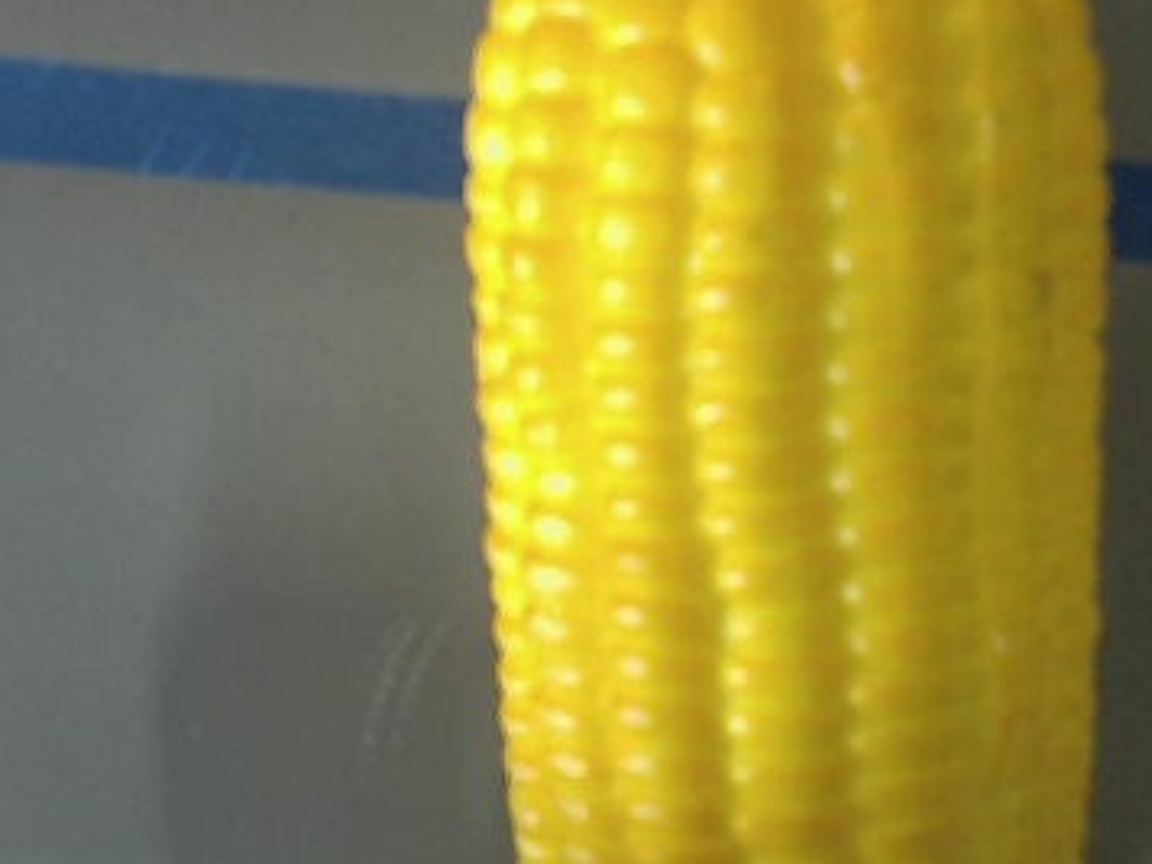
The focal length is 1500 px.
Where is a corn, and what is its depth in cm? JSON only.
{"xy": [784, 137], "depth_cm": 10.1}
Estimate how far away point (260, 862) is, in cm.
15.7
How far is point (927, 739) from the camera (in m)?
0.106
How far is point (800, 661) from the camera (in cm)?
10.5
